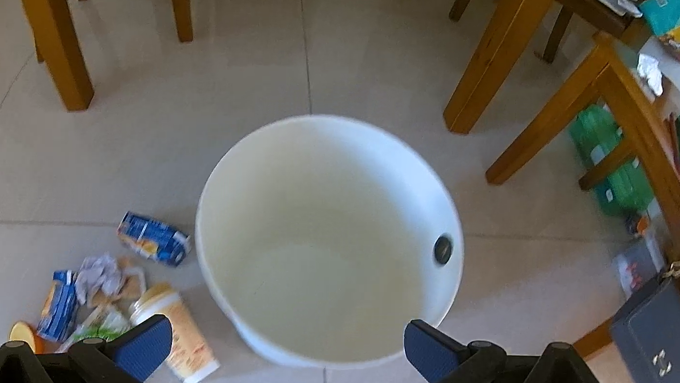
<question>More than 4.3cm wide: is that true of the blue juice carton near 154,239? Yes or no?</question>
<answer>Yes</answer>
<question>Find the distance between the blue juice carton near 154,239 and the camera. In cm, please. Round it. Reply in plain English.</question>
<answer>It's roughly 47cm from the lens.</answer>
